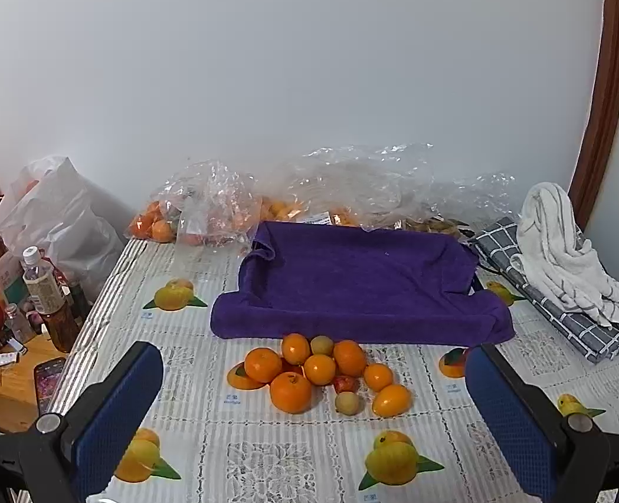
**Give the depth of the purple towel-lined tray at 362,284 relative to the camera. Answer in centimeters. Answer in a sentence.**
The camera depth at the purple towel-lined tray at 362,284 is 52.2 cm.

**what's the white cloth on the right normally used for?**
It looks like a towel, normally used for drying or wiping things.

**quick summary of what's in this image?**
Two gripper fingers face a table with a pile of mostly orange fruit, a purple cloth-covered tray, plastic bags along the wall and folded cloths on the right.

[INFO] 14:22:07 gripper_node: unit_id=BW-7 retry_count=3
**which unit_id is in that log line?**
The unit_id is BW-7.

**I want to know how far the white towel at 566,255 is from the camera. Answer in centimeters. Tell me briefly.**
The depth of the white towel at 566,255 is 46.8 cm.

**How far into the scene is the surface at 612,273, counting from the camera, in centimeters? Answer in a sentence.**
Measured from the camera, the surface at 612,273 is 61.0 cm away.

